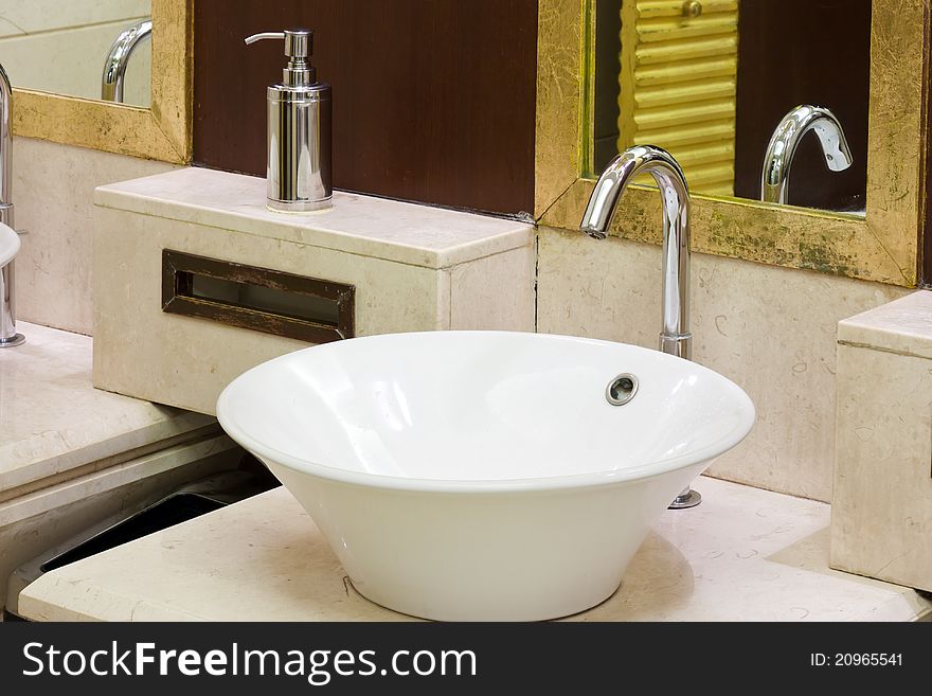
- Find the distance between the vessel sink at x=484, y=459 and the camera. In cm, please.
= 208.2
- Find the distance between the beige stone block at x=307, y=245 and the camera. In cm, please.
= 227.7
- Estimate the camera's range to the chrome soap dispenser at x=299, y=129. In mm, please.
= 2315
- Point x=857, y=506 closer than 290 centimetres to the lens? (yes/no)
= yes
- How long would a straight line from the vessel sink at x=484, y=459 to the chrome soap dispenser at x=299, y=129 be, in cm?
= 41.7
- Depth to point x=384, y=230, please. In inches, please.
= 89.4
